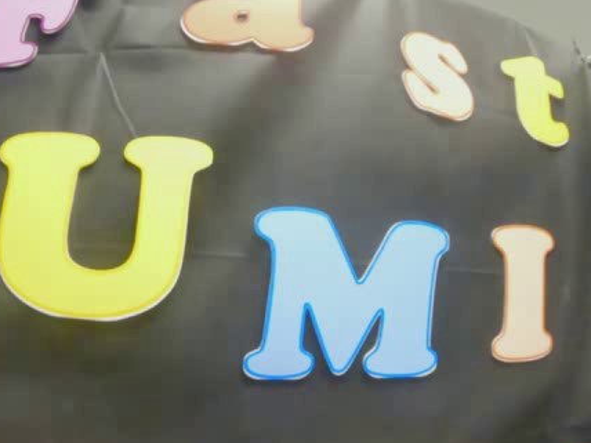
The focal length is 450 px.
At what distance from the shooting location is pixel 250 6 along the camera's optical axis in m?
0.82

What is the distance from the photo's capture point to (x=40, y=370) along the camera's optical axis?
1.850ft

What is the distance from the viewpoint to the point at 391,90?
86.7cm

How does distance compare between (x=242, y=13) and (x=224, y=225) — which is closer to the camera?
(x=224, y=225)

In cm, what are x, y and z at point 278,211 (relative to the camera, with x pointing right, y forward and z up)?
(-2.8, 73.6, 1.9)

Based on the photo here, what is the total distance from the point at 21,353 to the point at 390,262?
64.9 centimetres

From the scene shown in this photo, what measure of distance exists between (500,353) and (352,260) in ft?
1.30

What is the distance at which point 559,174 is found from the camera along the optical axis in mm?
981

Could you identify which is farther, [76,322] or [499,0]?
[499,0]

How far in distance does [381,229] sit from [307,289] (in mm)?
192

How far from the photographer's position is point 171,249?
26.35 inches

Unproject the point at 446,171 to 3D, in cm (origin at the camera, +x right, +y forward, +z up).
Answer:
(31.0, 86.5, 12.1)

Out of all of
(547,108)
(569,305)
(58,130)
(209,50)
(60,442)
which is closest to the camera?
(60,442)

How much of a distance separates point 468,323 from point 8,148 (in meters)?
0.92

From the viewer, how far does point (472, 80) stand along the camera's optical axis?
94.8 cm

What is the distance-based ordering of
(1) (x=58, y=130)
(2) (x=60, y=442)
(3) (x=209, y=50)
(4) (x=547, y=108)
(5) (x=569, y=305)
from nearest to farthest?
(2) (x=60, y=442) < (1) (x=58, y=130) < (3) (x=209, y=50) < (5) (x=569, y=305) < (4) (x=547, y=108)

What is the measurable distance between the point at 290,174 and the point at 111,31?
0.48 m

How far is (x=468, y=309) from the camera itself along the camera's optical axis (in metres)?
0.81

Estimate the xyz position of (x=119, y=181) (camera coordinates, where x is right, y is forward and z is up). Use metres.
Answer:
(-0.285, 0.682, 0.081)

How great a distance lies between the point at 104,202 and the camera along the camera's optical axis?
66.7 cm

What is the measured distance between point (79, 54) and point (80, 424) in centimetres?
75.3

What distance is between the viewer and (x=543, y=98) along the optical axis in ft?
3.36

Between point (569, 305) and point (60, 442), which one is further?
point (569, 305)
